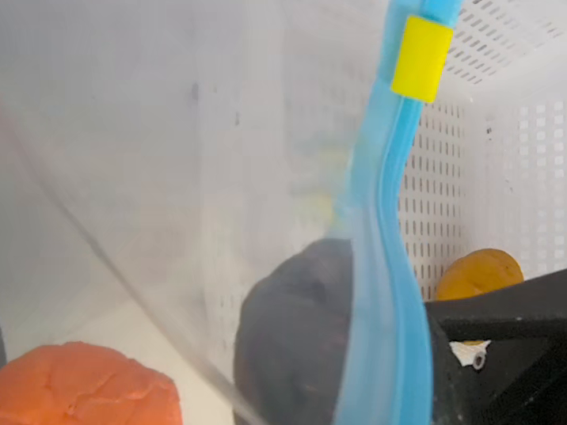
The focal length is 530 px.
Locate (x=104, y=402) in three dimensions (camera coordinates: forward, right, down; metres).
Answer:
(0.168, -0.054, 0.056)

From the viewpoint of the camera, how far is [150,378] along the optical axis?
17.6 cm

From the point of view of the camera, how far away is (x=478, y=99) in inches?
18.77

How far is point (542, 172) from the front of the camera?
0.438 metres

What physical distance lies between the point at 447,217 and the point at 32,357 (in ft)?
1.137

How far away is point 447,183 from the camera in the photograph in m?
0.446

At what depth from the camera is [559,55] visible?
43.7 centimetres

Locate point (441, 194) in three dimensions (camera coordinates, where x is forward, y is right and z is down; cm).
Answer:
(44.1, 13.4, -1.3)

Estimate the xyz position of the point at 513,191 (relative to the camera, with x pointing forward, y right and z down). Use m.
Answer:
(0.453, 0.203, -0.016)

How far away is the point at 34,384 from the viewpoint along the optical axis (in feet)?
0.562

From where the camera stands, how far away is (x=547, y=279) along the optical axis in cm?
14.8

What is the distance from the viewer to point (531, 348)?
0.497 feet

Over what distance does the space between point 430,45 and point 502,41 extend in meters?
0.353

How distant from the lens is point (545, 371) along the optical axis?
0.503 feet
